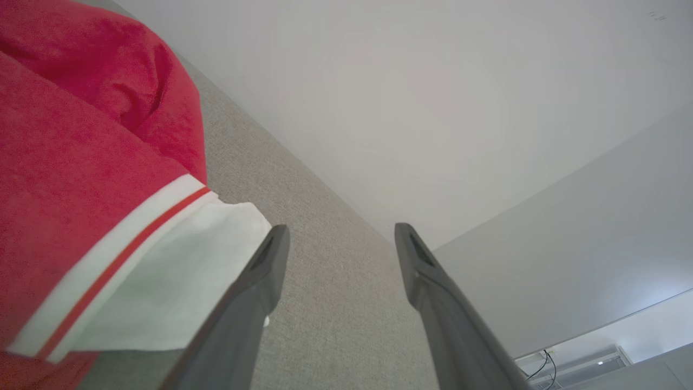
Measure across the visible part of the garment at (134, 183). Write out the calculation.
True size ≈ 17.2 cm
Opposite edges: (134, 20), (134, 348)
Size in the image = 348 − 20 = 328 px
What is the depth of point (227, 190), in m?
0.250
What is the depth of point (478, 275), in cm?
88.2
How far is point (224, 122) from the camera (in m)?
0.321
